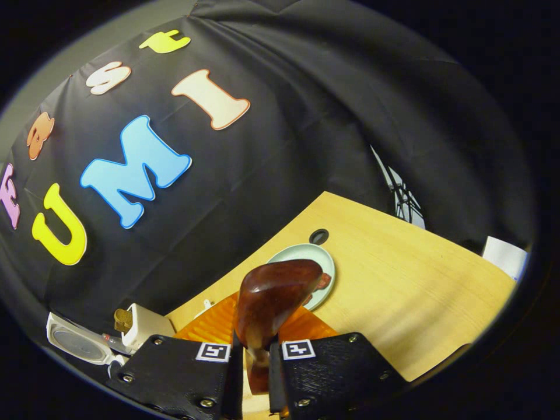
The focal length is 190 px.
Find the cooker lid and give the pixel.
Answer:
(75,345)

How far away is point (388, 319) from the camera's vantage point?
0.215m

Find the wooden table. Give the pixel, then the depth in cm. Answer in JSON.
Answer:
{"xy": [403, 291], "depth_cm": 23.7}

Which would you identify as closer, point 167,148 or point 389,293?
point 389,293

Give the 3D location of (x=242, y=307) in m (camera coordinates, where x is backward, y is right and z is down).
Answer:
(-0.066, -0.014, 0.045)

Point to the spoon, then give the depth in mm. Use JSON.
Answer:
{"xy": [275, 297], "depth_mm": 63}

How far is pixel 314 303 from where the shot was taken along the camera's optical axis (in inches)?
12.00

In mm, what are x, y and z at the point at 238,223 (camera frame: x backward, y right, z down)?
(-644, -144, 54)

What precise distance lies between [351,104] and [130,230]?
903 mm

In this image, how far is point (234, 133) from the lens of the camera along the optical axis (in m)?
0.579

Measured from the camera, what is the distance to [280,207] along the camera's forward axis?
67.5cm

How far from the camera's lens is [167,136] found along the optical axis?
0.509 m

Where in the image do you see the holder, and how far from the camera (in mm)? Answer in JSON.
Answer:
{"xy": [143, 326], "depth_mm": 313}

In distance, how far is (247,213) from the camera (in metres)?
0.645

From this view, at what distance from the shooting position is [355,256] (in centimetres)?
35.8

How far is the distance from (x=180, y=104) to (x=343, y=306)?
0.796 m

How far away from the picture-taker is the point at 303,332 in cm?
8.3

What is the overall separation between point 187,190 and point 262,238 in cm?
33.1

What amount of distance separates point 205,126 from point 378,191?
72.6 cm

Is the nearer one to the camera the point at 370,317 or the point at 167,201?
the point at 370,317
